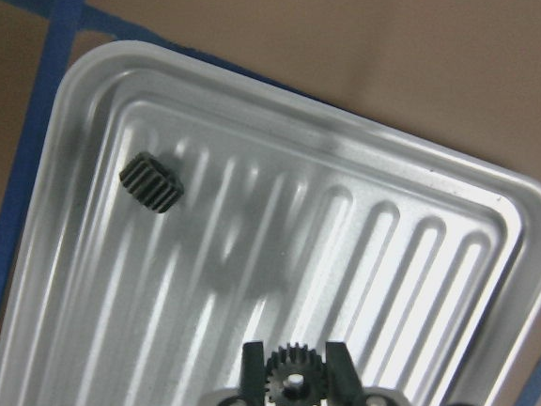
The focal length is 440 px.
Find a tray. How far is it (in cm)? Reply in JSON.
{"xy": [323, 224], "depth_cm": 17.7}
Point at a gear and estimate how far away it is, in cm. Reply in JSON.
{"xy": [296, 381], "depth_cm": 13.5}
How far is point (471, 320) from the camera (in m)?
0.188
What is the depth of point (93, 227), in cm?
17.6
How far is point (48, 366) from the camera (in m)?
0.189
